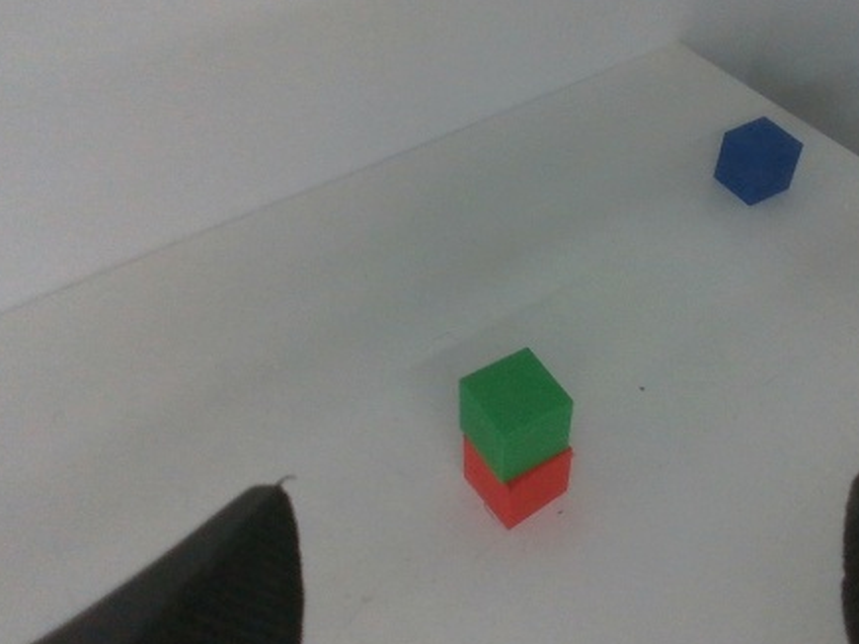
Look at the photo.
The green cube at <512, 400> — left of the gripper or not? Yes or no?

Yes

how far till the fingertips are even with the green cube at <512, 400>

0.366 meters

